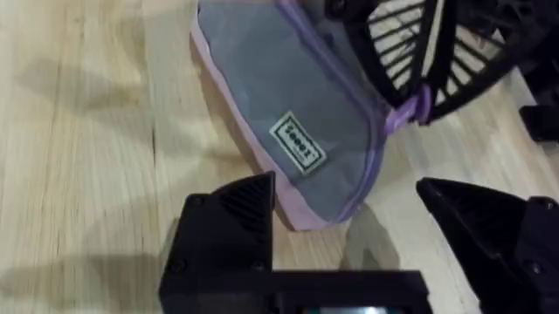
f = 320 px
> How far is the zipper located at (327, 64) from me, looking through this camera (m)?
0.192 m
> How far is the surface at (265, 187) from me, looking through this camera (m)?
0.169 m
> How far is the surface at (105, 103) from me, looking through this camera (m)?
0.241 m
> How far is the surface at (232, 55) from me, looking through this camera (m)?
0.235 m
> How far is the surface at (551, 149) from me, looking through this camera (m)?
0.365 m
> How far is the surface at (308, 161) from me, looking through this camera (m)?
0.209 m
